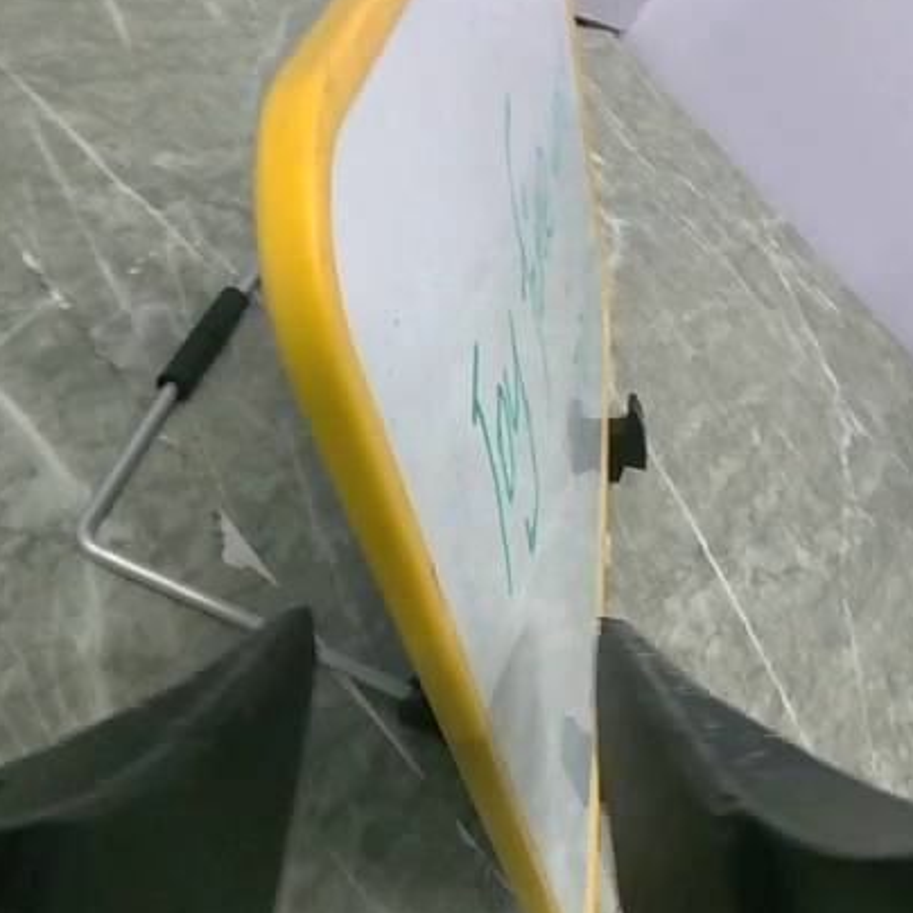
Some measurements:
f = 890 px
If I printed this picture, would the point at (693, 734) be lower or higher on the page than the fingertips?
lower
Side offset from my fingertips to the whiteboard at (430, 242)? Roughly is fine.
2mm to the left
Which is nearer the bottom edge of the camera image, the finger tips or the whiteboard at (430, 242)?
the finger tips
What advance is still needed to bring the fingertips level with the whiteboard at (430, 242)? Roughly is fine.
19mm
